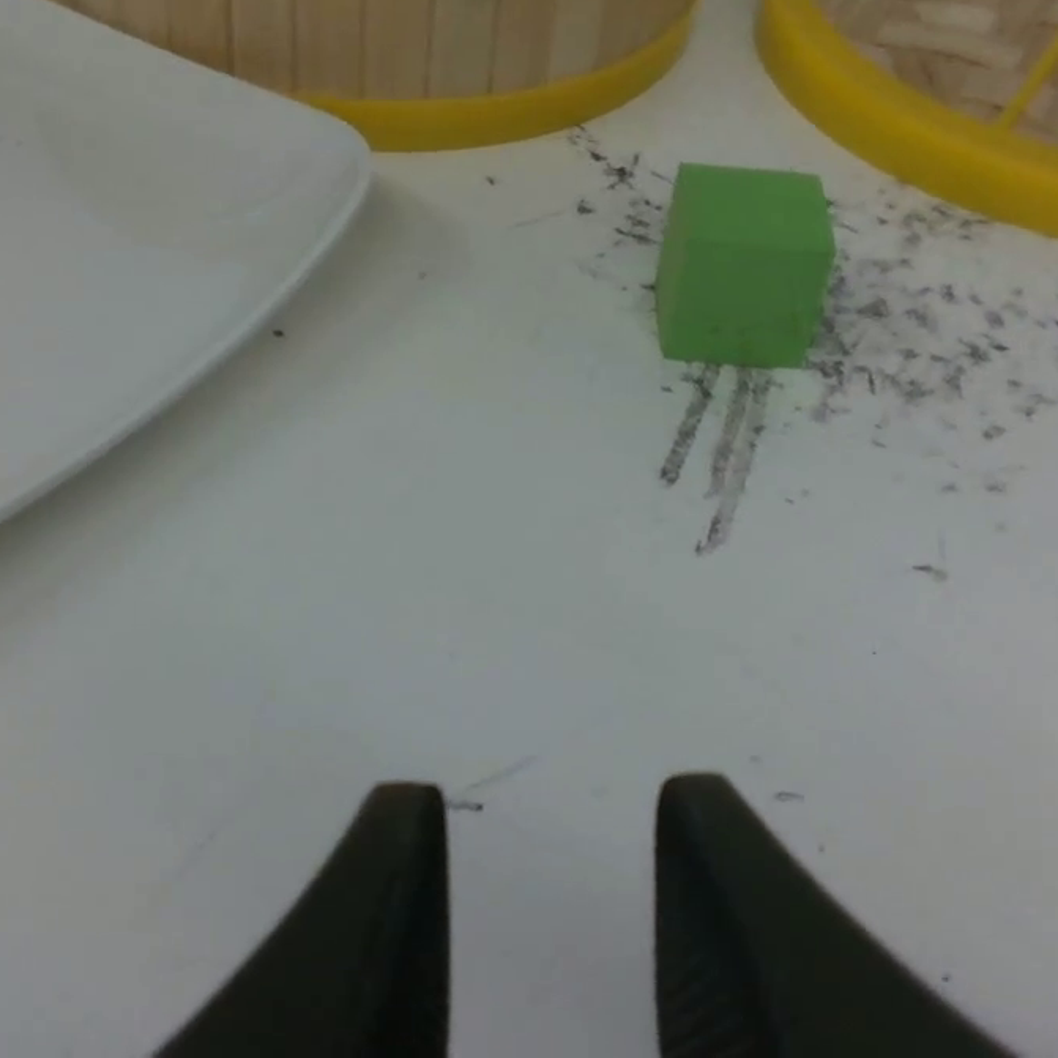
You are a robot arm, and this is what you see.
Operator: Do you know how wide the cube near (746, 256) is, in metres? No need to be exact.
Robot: 0.04 metres wide.
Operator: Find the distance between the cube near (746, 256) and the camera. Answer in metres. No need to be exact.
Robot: Around 0.33 metres.
